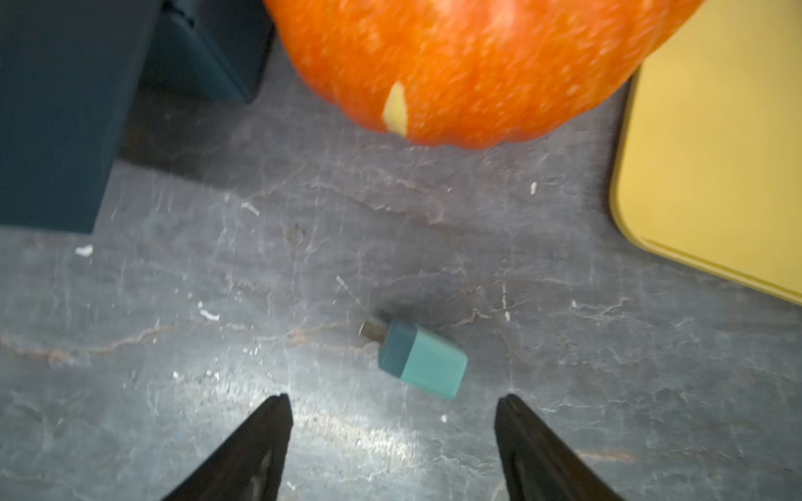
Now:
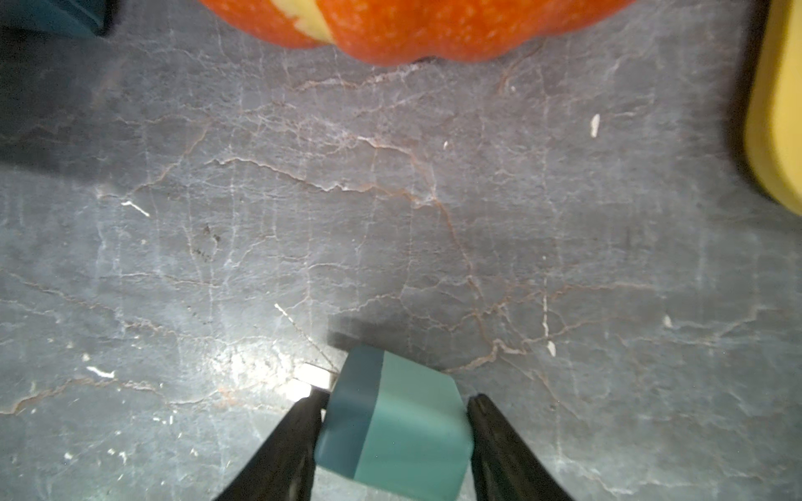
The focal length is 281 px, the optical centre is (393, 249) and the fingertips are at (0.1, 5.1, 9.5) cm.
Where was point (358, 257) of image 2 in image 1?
[392, 251]
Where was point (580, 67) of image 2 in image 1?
[525, 155]
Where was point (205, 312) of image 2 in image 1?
[289, 279]
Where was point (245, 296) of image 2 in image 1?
[317, 270]
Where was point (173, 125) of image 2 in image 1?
[282, 161]
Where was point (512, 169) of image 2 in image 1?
[487, 207]
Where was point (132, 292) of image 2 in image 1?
[240, 262]
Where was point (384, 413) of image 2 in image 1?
[420, 340]
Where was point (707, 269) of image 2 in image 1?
[595, 274]
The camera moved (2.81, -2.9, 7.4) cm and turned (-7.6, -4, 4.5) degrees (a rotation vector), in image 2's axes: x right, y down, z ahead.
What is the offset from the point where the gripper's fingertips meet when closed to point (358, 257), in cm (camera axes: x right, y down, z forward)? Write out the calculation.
In image 1: (392, 251)
Lens distortion: small
Without the rotation = (392, 251) rotated by (7.6, 4, -4.5) degrees = (410, 213)
Disparity in x = 410 - 358 = 52 px
Pixels from centre = 410 - 393 = 17 px
Depth = (focal length * move right - pixels from centre * move ahead) / disparity = (281 * 2.81 - 17 * 7.4) / 52 = (789.61 - 125.8) / 52 = 663.81 / 52 = 12.8 cm
Right of the camera = (x - centre x) * depth / focal length = (358 - 393) * 12.8 / 281 = -1.6 cm
Down from the camera = (y - centre y) * depth / focal length = (257 - 249) * 12.8 / 281 = 0.4 cm
From the fingertips = (right, down, depth) - fingertips = (-1.6, 0.4, 12.8) - (0.1, 5.1, 9.5) = (-1.7, -4.7, 3.3) cm
Is that point where the fingertips would close? no
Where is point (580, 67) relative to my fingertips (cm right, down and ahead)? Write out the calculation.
In image 1: (525, 155)
Lens distortion: small
Without the rotation = (525, 155) rotated by (7.6, 4, -4.5) degrees = (548, 95)
Disparity in x = 548 - 580 = -32 px
Pixels from centre = 548 - 393 = 155 px
Depth = (focal length * move right - pixels from centre * move ahead) / disparity = (281 * 2.81 - 155 * 7.4) / (-32) = (789.61 - 1147) / (-32) = -357.39 / (-32) = 11.2 cm
Right of the camera ≈ 7.5 cm
Down from the camera ≈ -6.8 cm
From the fingertips = (right, down, depth) - fingertips = (7.5, -6.8, 11.2) - (0.1, 5.1, 9.5) = (7.4, -11.9, 1.7) cm
Is that point where the fingertips would close? no
